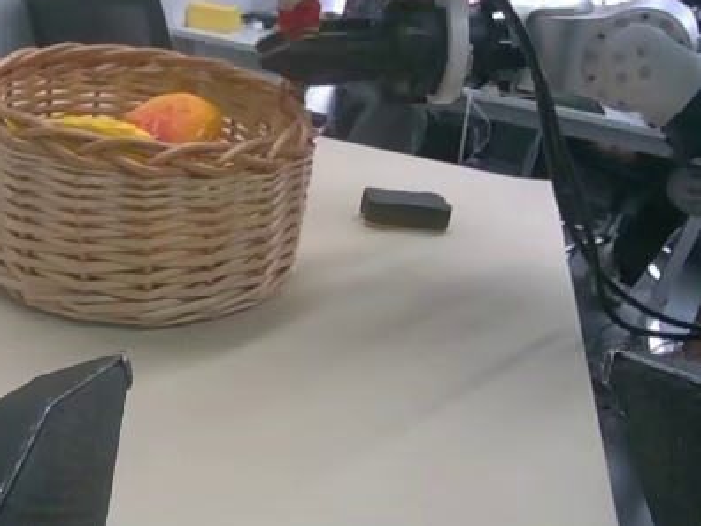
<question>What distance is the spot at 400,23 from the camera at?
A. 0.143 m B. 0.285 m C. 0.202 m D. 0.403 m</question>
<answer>D.</answer>
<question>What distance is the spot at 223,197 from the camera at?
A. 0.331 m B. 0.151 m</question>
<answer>A.</answer>
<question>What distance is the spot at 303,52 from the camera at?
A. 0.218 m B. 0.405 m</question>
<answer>B.</answer>
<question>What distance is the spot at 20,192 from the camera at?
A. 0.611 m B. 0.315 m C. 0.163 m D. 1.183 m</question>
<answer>B.</answer>
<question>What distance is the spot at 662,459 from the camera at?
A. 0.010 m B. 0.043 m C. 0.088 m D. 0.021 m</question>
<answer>C.</answer>
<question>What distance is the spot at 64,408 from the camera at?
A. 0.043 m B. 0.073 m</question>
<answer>B.</answer>
